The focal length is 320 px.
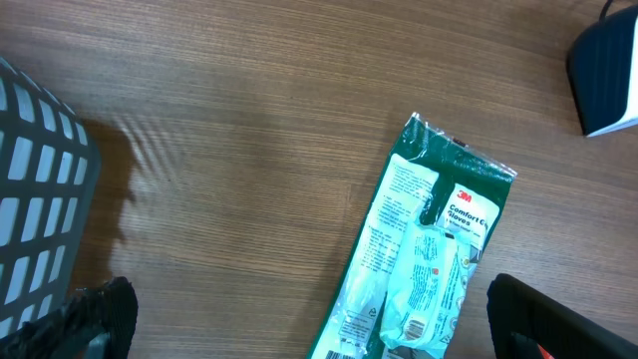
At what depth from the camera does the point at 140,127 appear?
301 millimetres

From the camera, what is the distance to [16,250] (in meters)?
0.188

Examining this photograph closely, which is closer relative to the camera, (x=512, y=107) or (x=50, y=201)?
(x=50, y=201)

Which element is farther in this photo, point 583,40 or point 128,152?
point 583,40

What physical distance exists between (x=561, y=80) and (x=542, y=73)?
0.026 metres

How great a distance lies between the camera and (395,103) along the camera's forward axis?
13.42 inches

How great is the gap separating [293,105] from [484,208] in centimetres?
22.2

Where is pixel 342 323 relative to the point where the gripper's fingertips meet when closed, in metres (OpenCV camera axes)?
(0.022, 0.095, 0.195)

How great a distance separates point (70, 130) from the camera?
0.765 feet

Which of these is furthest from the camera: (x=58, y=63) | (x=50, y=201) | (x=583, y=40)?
(x=583, y=40)

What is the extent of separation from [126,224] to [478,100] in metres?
0.381

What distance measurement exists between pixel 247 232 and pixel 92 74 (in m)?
0.207

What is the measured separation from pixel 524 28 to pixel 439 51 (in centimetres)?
11.5

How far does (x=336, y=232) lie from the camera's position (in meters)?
0.320

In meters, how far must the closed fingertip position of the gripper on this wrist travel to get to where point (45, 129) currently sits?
0.209

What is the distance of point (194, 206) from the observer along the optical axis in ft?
0.993

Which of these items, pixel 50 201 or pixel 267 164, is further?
pixel 267 164

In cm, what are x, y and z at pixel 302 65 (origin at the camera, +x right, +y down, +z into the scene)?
(-1.7, -11.7, 32.9)

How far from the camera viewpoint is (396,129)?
33.9 centimetres

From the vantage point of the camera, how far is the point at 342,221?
1.057ft

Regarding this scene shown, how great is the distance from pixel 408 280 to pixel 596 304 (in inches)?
9.70

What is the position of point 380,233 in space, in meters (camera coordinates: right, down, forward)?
(0.058, 0.051, 0.307)

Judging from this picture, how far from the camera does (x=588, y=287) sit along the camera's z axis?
1.173ft

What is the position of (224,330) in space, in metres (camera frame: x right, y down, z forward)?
(-0.088, 0.139, 0.298)

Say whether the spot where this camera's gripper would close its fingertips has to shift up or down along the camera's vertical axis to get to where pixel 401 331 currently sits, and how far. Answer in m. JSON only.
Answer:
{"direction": "down", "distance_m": 0.098}

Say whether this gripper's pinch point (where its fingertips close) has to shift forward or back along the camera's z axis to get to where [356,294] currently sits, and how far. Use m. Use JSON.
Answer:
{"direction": "forward", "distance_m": 0.200}

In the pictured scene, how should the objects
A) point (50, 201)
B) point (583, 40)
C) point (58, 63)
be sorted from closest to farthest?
1. point (50, 201)
2. point (58, 63)
3. point (583, 40)
